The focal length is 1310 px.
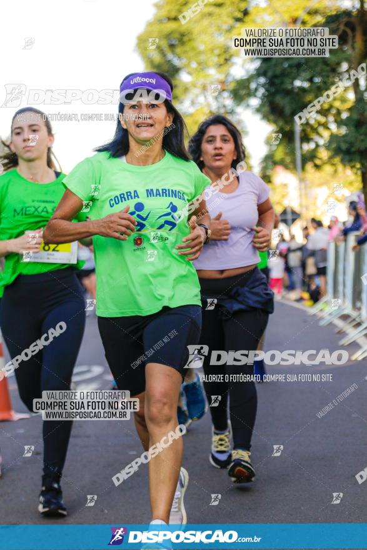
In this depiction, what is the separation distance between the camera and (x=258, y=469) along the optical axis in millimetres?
7674

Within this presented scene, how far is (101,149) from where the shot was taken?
605cm

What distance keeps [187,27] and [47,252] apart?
2435 cm

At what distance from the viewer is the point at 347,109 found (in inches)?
915

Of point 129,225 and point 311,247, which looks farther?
point 311,247

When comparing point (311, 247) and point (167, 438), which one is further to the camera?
point (311, 247)

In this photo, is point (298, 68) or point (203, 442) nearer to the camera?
point (203, 442)

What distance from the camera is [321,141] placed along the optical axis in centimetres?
2604

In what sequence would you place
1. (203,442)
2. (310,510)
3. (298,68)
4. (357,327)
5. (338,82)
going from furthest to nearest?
1. (298,68)
2. (357,327)
3. (338,82)
4. (203,442)
5. (310,510)

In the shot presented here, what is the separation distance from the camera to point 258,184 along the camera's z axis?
791 cm

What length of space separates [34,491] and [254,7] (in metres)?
11.5

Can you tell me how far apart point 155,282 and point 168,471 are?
0.87 meters

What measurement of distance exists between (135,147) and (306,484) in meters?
2.25

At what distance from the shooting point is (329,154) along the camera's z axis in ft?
82.9

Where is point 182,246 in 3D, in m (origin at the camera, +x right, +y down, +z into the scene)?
(-0.01, -0.12, 5.66)

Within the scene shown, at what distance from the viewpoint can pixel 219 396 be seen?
7756 millimetres

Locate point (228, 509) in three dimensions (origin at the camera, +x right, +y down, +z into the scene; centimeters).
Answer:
(22, 116, 645)

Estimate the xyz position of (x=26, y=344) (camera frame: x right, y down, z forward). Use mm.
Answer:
(-838, 369, 6973)

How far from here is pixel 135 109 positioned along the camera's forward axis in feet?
19.4

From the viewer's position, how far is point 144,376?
589 cm

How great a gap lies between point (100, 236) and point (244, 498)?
1722mm

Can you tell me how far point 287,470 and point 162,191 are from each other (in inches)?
98.4

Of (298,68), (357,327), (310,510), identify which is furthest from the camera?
(298,68)
